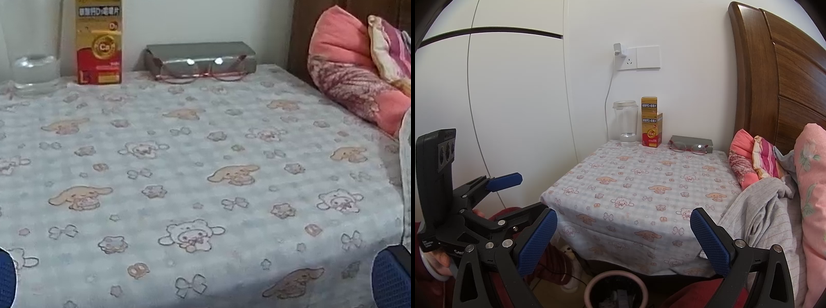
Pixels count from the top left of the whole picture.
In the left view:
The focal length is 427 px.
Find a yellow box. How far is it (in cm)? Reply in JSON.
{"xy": [100, 16], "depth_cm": 50.5}
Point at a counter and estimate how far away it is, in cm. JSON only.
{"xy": [161, 190], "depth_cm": 33.5}
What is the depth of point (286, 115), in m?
0.485
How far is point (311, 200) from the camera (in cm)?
33.2
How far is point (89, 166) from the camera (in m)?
0.360
